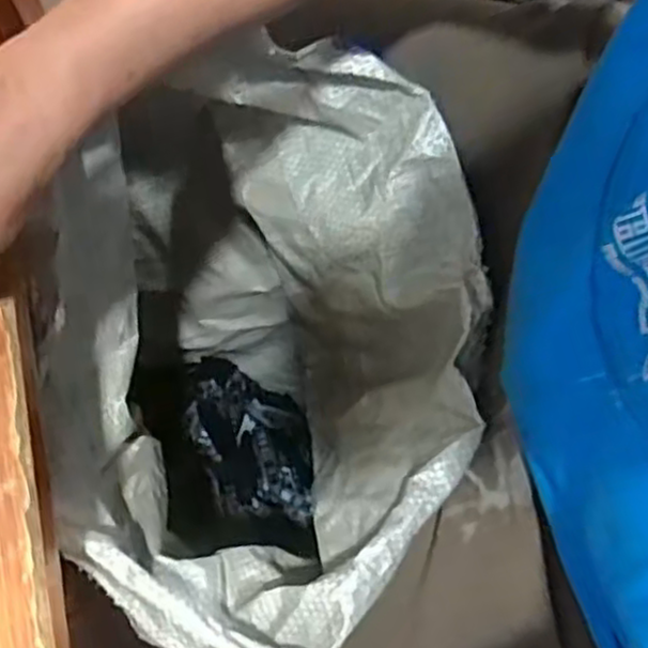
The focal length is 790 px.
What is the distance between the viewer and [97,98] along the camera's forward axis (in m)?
0.299

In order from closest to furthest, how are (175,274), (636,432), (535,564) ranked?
(636,432) < (535,564) < (175,274)

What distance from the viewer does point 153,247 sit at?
28.39 inches

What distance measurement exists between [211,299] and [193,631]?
15.96 inches

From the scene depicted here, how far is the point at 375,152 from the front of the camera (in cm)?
51.1

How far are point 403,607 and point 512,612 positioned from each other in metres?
0.060

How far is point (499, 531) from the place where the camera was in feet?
1.504

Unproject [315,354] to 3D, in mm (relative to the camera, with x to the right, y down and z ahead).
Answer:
(-8, 27, 695)

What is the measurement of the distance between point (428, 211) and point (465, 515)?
0.185 metres

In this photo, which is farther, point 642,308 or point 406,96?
point 406,96

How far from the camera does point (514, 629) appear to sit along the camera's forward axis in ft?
1.447

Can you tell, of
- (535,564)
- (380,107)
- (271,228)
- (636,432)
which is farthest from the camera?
(271,228)

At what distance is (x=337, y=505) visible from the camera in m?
0.509

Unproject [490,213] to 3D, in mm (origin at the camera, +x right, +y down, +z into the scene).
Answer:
(103, -69, 506)

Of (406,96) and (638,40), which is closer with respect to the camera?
(638,40)

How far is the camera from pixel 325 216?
52.0cm

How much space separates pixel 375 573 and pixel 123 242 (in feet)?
0.888

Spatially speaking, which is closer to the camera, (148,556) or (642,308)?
(642,308)

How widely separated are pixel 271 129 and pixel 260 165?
0.114 ft

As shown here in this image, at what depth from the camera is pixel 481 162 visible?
1.672ft

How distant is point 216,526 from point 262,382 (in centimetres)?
17.2

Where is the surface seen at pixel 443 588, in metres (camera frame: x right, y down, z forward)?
(0.068, 0.152, 0.459)

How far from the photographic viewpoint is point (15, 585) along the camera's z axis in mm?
331
